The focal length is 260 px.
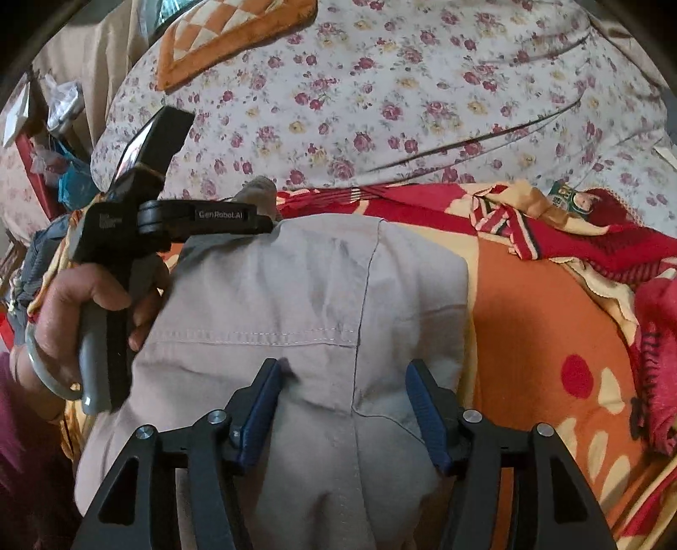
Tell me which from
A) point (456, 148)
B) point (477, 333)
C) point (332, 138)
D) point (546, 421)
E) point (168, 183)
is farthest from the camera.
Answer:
point (168, 183)

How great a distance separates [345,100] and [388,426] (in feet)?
1.287

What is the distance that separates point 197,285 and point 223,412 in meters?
0.113

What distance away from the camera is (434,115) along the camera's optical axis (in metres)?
0.267

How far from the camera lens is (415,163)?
30.4 cm

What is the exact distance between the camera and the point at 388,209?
0.300m

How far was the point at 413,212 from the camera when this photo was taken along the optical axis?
11.06 inches

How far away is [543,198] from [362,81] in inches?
11.49

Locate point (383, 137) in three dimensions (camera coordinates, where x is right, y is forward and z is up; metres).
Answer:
(0.058, 0.300, 0.218)

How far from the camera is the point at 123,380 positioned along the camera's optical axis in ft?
0.406

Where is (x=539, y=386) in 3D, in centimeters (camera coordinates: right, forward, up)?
(11.7, 11.4, -5.1)

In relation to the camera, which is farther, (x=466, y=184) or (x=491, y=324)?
(x=466, y=184)

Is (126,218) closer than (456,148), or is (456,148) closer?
(126,218)

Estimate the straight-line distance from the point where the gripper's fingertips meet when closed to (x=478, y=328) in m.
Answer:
0.096

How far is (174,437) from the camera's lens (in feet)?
0.215

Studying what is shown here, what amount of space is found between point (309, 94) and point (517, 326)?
405 millimetres

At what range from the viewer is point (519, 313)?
0.152 m

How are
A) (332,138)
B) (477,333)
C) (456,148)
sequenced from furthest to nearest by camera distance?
(332,138), (456,148), (477,333)

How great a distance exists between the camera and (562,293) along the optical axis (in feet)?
0.502

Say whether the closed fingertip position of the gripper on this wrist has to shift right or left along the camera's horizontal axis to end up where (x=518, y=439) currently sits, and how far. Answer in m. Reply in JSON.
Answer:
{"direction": "right", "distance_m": 0.059}

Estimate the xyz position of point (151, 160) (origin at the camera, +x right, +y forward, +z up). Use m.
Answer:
(-0.120, 0.116, 0.088)

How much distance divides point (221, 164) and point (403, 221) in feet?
1.112

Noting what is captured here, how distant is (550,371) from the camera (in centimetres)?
11.7

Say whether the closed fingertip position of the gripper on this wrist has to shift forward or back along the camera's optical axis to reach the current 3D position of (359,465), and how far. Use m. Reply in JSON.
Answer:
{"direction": "back", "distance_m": 0.042}

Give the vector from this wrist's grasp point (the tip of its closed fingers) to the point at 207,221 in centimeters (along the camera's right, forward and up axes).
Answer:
(-8.8, 2.1, 8.8)

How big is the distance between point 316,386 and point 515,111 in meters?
0.399
